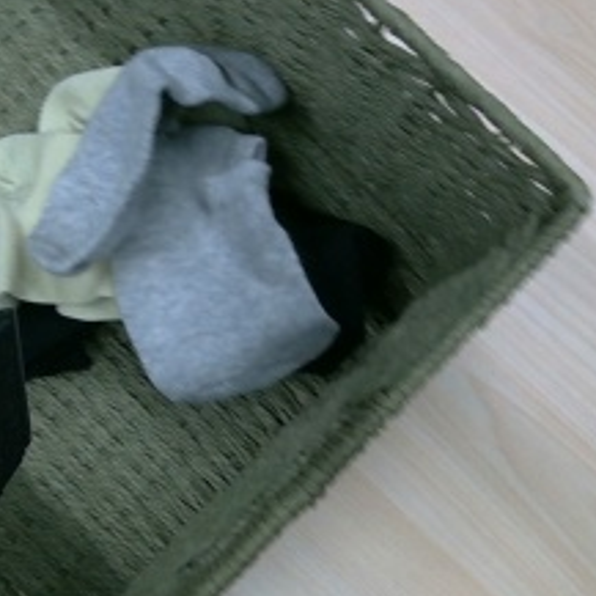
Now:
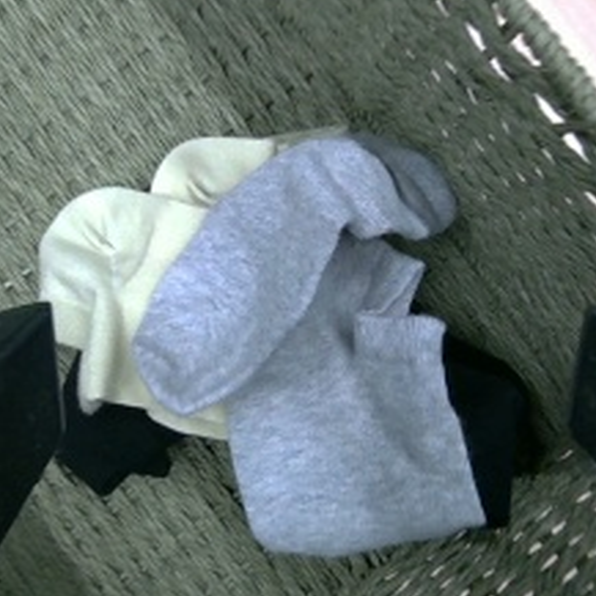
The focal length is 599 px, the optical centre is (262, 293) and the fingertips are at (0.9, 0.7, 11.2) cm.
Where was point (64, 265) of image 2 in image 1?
out of view
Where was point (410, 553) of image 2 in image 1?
[310, 401]
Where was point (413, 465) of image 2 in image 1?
[263, 285]
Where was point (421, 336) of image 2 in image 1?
[248, 174]
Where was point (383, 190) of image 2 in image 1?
[208, 75]
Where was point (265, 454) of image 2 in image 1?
[149, 310]
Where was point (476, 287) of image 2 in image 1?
[334, 170]
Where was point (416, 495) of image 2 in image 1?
[268, 308]
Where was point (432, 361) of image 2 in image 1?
[257, 191]
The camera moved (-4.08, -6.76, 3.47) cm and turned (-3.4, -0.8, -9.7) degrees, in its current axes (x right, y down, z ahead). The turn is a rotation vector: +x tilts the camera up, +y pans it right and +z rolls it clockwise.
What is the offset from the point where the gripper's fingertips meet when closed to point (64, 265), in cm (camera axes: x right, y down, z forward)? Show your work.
Same point in image 1: out of view, so can't triangulate
Depth ≈ 23.3 cm
Right of the camera = (x - centre x) * depth / focal length = (64 - 262) * 23.3 / 599 = -7.7 cm
Down from the camera = (y - centre y) * depth / focal length = (265 - 293) * 23.3 / 599 = -1.1 cm
Offset = (right, down, depth) - fingertips = (-7.7, -1.1, 23.3) - (0.9, 0.7, 11.2) = (-8.6, -1.8, 12.1) cm
Would the fingertips close on that exact spot? no
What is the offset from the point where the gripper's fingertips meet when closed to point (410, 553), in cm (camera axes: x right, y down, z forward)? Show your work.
Same point in image 1: (310, 401)
Lens distortion: small
With the camera's turn undone = (310, 401) rotated by (3.4, 0.8, 9.7) degrees = (302, 372)
Parallax in y = 372 - 553 = -181 px
Pixels from centre = 372 - 293 = 79 px
Depth = (focal length * move down - pixels from centre * move ahead) / parallax = (599 * (-6.76) - 79 * 3.47) / (-181) = (-4049.24 - 274.13) / (-181) = -4323.37 / (-181) = 23.9 cm
Right of the camera = (x - centre x) * depth / focal length = (410 - 262) * 23.9 / 599 = 5.9 cm
Down from the camera = (y - centre y) * depth / focal length = (553 - 293) * 23.9 / 599 = 10.4 cm
Offset = (right, down, depth) - fingertips = (5.9, 10.4, 23.9) - (0.9, 0.7, 11.2) = (5.0, 9.7, 12.7) cm
Would the fingertips close on that exact spot? no
